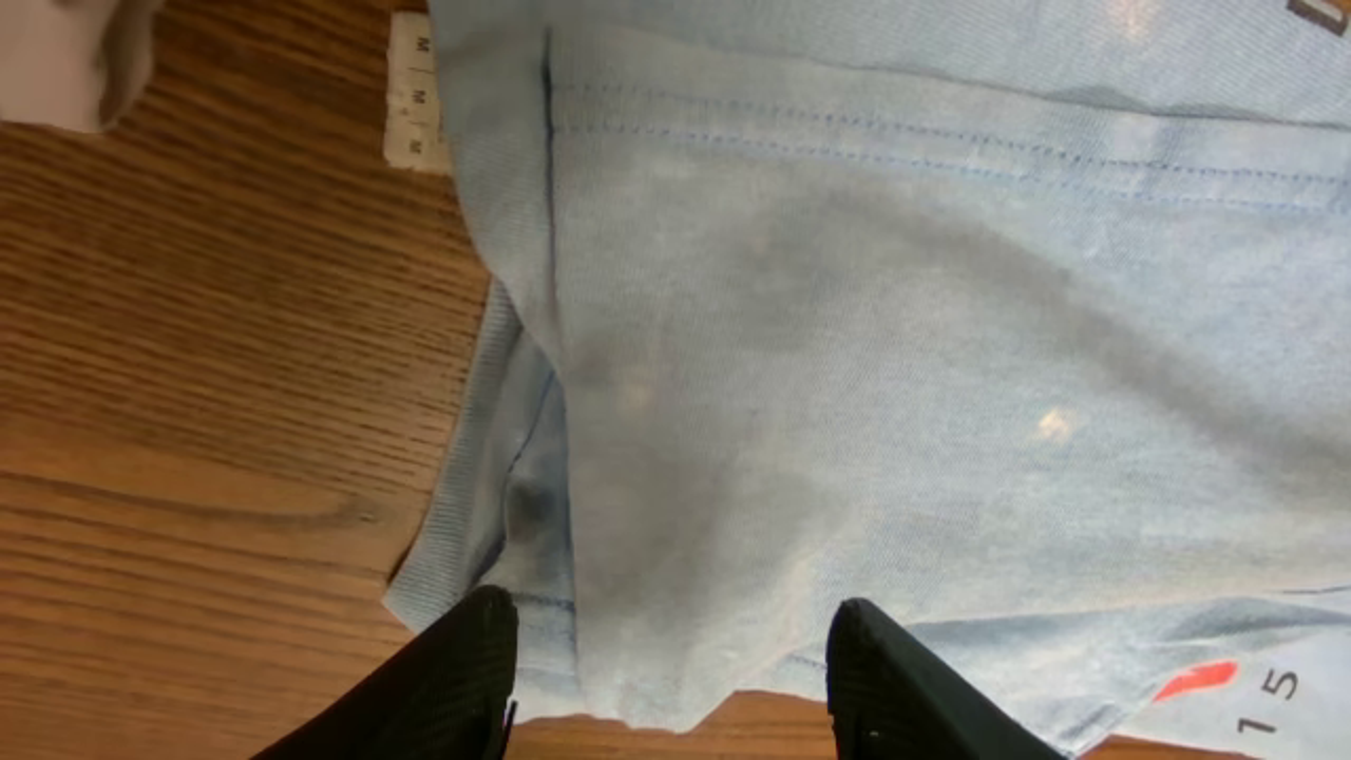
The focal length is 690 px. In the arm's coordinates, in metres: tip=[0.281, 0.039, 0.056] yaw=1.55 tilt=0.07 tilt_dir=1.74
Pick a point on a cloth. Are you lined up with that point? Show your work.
Cloth: pixel (912, 351)
Where the gripper would land: (655, 419)
Offset right in the picture ≈ 0.056 m
Offset up in the picture ≈ 0.015 m
Picture right, in the arm's axes = (cos(yaw), sin(yaw)) = (cos(1.55), sin(1.55)) = (0.021, 1.000)
Picture up, in the arm's axes = (-sin(yaw), cos(yaw)) = (-1.000, 0.021)
Move = offset right * picture right + offset up * picture up = 0.056 * (0.021, 1.000) + 0.015 * (-1.000, 0.021) = (-0.014, 0.056) m
Goal = tip + move = (0.281, 0.039) + (-0.014, 0.056) = (0.267, 0.095) m
Length of the move = sqrt((-0.014)^2 + 0.056^2) = 0.058 m
Lined up (within 0.02 m)? 0.058 >= 0.02, so no
